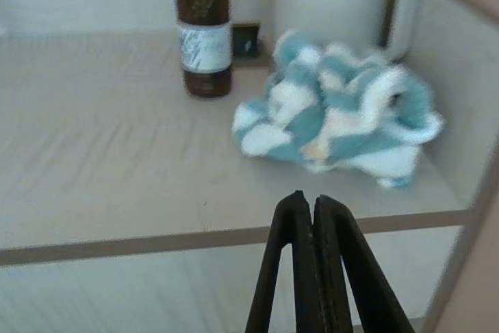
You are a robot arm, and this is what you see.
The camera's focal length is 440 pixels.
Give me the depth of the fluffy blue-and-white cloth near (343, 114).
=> 0.380 m
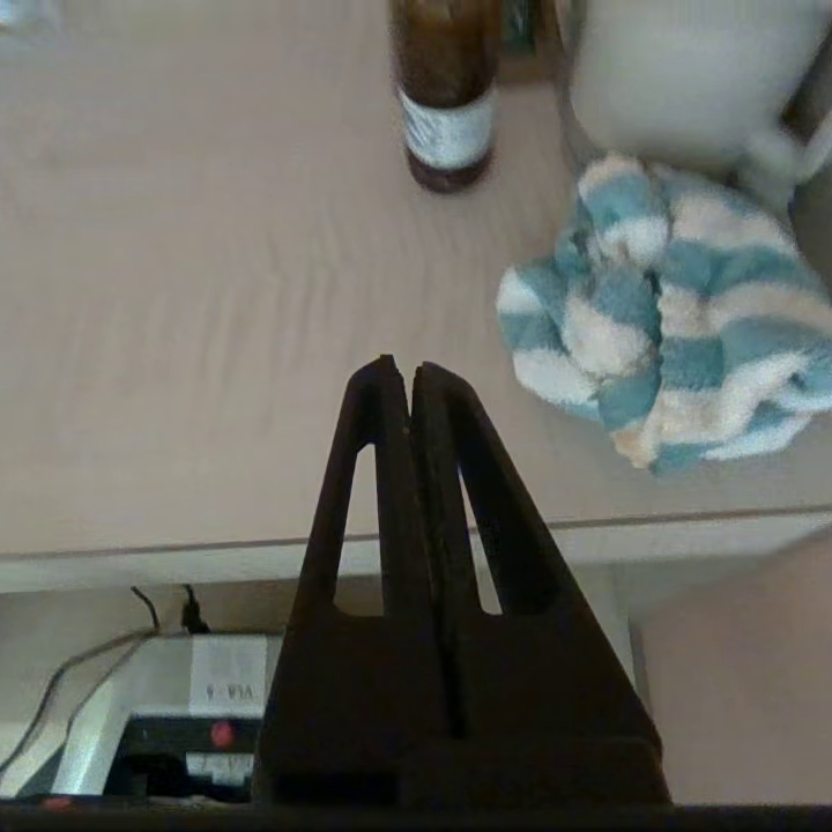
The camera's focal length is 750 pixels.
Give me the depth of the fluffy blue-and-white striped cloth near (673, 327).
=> 0.409 m
